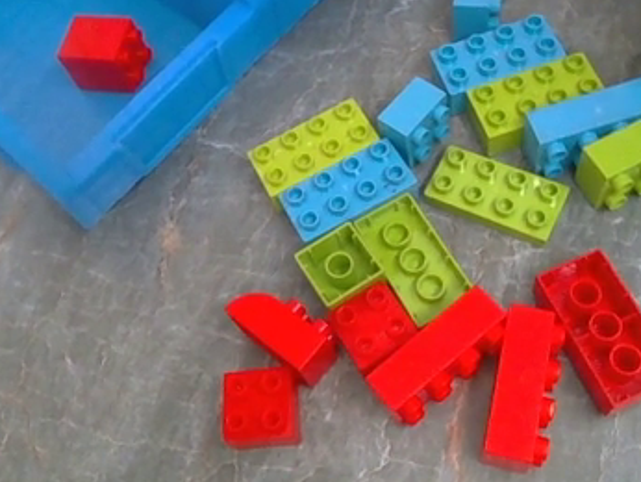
Q: Does the point at (330, 147) appear closer to the camera than the point at (63, 26) in this picture?
1) Yes 2) No
A: 1) Yes
Q: What depth does the camera see the loose legos at (421, 264) at?
1) 34 millimeters 2) 73 millimeters 3) 350 millimeters 4) 160 millimeters
A: 3) 350 millimeters
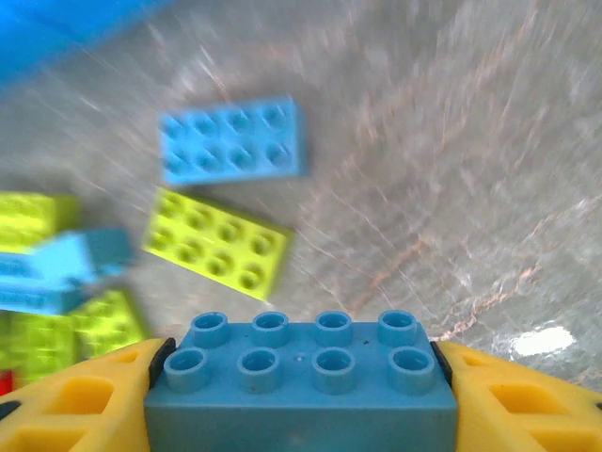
Q: Does the point at (536, 196) appear closer to the camera than the point at (382, 338) in this picture?
1) No 2) Yes
A: 1) No
Q: What depth does the camera see the light blue brick at (301, 395) at?
1) 33 millimeters 2) 17 millimeters 3) 127 millimeters 4) 65 millimeters
A: 4) 65 millimeters
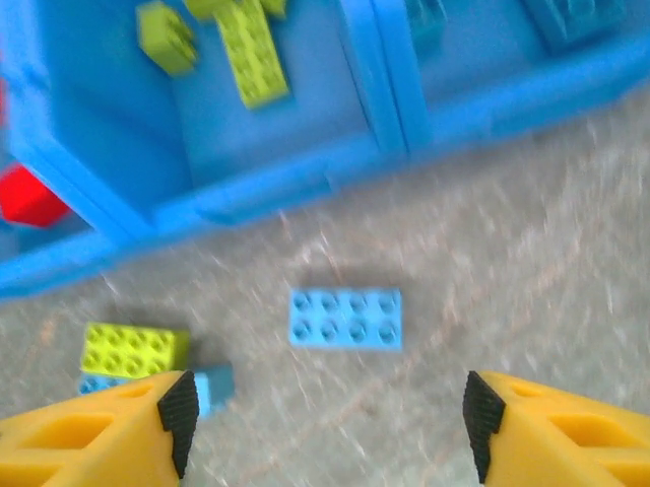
Q: Does the point at (75, 170) appear closer to the camera than the blue lego at (345, 319) in this picture?
1) Yes 2) No
A: 1) Yes
Q: What depth does the camera see the bin at (254, 193) at?
1) 26 millimeters 2) 104 millimeters 3) 52 millimeters 4) 207 millimeters
A: 4) 207 millimeters
